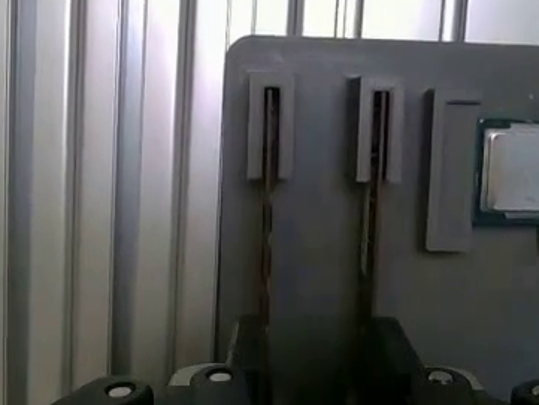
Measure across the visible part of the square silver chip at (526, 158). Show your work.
Real size: about 3.3 cm
Edge pixels: (525, 216), (528, 122)
Size in the image = sqrt((528 - 525)^2 + (216 - 122)^2) = 94 px
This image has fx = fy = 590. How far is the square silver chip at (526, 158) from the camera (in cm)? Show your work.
Distance from the camera = focal length * real size / size in the image = 590 * 3.3 / 94 = 20.7 cm
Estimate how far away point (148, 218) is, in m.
0.223
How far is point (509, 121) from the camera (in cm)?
20.8
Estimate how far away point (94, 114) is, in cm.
21.9
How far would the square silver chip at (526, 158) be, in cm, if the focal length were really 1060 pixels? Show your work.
Distance from the camera = focal length * real size / size in the image = 1060 * 3.3 / 94 = 37.2 cm
